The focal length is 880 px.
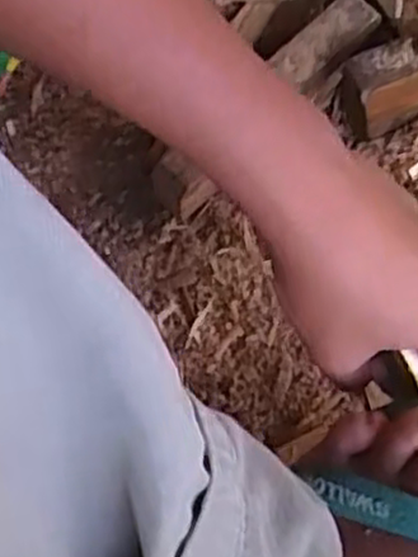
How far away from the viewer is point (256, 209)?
0.337 metres

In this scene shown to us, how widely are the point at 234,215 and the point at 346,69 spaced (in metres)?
0.124

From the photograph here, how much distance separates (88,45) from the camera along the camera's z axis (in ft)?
0.955

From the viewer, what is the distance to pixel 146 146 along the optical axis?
2.048ft

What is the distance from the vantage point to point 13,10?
29.1 centimetres

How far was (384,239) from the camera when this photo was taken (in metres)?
0.352

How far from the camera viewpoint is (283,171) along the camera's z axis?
0.325 m

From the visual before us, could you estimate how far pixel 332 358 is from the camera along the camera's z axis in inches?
14.85

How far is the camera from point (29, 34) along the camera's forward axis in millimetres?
297

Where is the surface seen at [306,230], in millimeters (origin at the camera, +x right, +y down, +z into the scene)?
(38, -19, 338)

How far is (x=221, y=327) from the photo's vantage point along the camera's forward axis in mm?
573

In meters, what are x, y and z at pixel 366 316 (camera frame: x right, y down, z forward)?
(0.065, 0.016, 0.360)

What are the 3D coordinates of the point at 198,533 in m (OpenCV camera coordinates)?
(-0.003, 0.068, 0.234)
